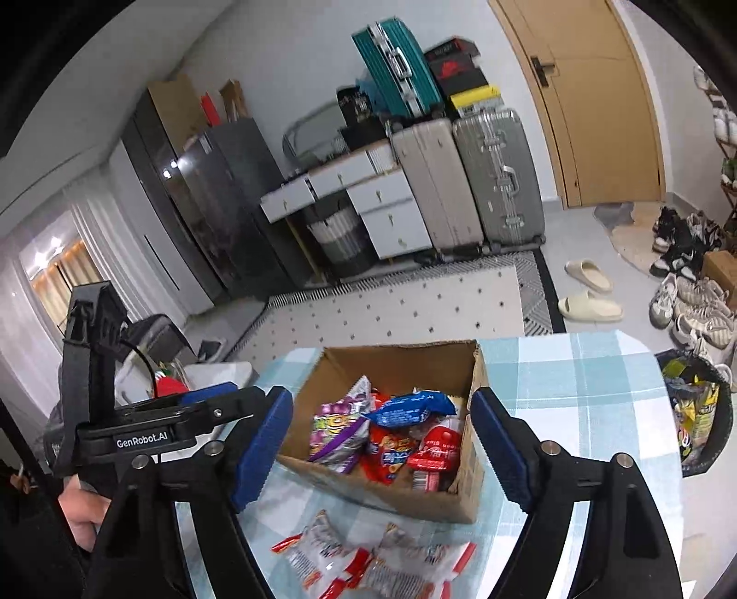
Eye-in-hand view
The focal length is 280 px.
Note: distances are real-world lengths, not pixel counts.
Input: how far between point x=170, y=378 and point x=523, y=160
Tell me briefly.
Output: The 3D distance between point x=170, y=378 and point x=523, y=160 comes to 1.69 m.
Input: Is the separation between point x=219, y=249 and the camera under 1 m? True or false?
Output: False
Input: How much greater is the camera distance to point x=417, y=328 than to point x=170, y=378? Answer in a sentence.
Output: How much farther point x=417, y=328 is than point x=170, y=378 from the camera: 0.55 m.
